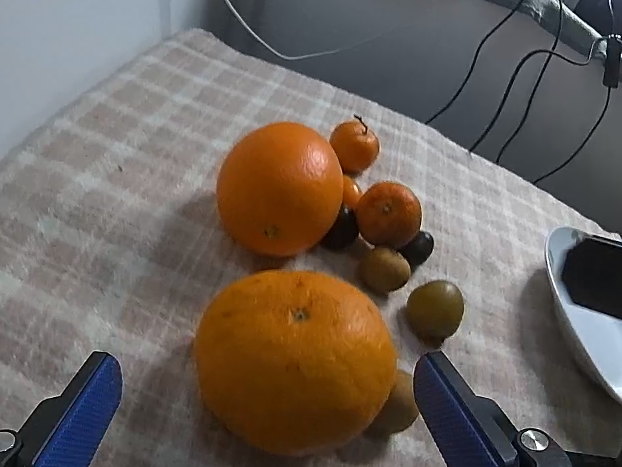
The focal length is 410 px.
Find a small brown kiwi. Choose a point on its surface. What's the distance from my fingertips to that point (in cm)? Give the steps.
Where the fingertips would meet: pixel (266, 350), depth ~ 13.1 cm
Small brown kiwi: pixel (384, 268), depth ~ 21.0 cm
Ahead = object depth - fingertip depth = 21.0 - 13.1 = 7.9 cm
Right of the fingertips ~ 6.2 cm
Down from the fingertips ~ -2.1 cm
Distance = sqrt(ahead**2 + right**2 + down**2) = sqrt(7.9**2 + 6.2**2 + (-2.1)**2) = 10.3 cm
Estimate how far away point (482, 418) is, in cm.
7.4
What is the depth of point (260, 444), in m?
0.12
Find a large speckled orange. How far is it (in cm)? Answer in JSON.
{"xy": [295, 359], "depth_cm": 11.8}
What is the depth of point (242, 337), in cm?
12.6
